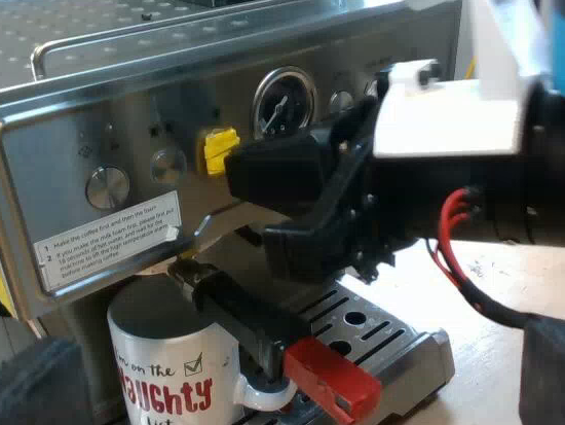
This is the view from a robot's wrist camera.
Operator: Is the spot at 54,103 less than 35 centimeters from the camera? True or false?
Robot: true
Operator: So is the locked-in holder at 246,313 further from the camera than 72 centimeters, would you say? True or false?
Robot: false
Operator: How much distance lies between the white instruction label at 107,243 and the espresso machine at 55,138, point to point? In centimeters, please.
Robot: 5.6
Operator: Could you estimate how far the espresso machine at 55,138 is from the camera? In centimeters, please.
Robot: 25.1
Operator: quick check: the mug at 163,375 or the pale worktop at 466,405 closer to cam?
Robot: mug
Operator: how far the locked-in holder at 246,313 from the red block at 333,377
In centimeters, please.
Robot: 6.0
